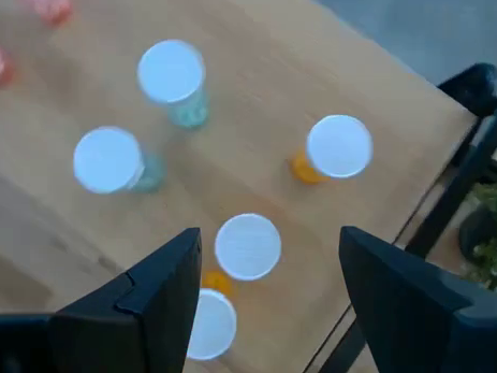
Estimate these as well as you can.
In reality, the white cap at (247, 241) is 2.6cm wide.
In camera coordinates, the white cap at (247, 241) has a depth of 14.0cm.
